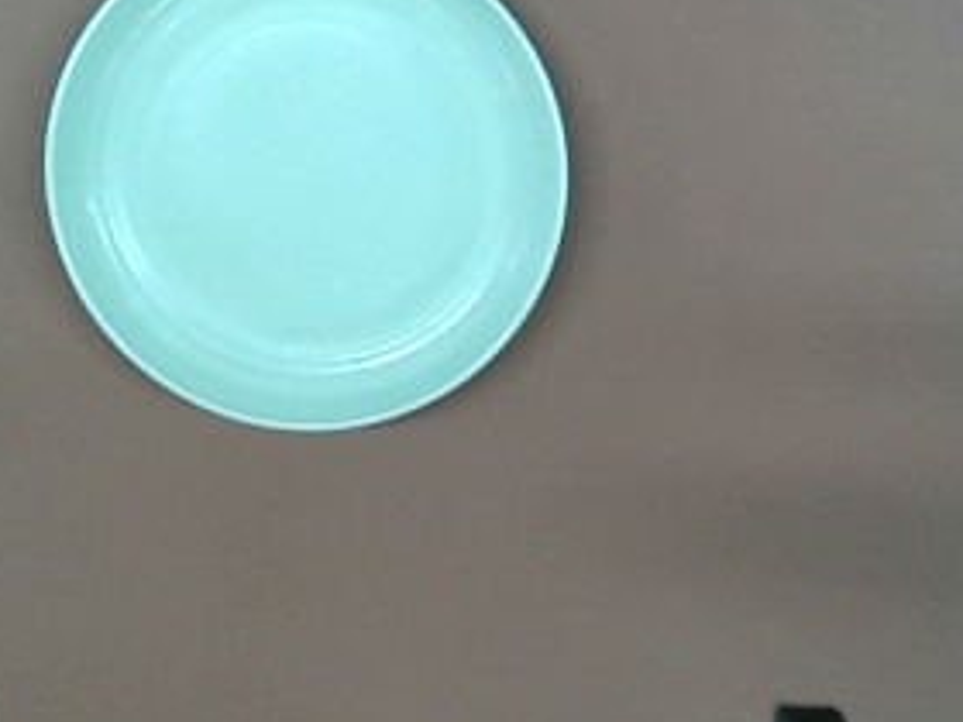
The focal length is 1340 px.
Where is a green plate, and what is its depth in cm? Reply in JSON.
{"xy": [307, 170], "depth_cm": 52.5}
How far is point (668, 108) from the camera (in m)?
0.526
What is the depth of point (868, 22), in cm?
51.9
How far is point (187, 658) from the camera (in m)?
0.574
